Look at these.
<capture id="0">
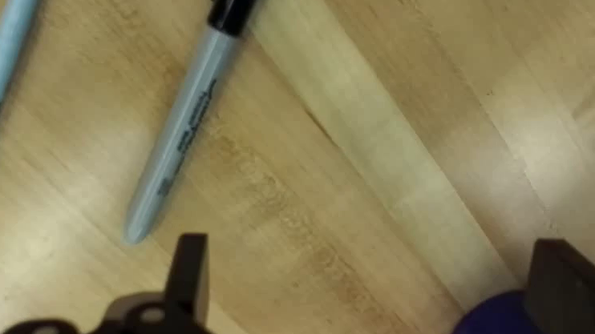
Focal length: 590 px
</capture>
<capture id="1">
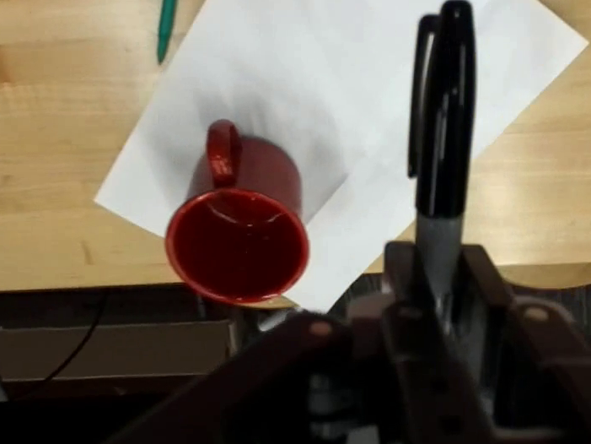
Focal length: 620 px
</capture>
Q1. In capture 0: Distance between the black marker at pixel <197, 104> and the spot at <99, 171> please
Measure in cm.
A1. 4.7 cm.

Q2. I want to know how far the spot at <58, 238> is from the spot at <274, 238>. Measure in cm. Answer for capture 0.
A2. 8.3 cm.

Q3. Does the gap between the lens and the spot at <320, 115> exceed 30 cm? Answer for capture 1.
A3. Yes.

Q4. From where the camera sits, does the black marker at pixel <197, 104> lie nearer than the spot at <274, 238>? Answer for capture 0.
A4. Yes.

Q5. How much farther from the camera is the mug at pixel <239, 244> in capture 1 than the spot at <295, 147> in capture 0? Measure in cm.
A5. 21.6 cm.

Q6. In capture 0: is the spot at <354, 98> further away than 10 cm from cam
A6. Yes.

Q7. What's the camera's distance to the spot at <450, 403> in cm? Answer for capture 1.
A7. 9.1 cm.

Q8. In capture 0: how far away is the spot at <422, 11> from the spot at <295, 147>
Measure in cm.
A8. 6.6 cm.

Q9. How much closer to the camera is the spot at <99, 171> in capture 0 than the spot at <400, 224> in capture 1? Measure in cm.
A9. 25.7 cm.

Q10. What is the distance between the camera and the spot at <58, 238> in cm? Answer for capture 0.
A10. 21.7 cm.

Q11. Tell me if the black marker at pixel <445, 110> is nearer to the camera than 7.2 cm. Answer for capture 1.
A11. No.

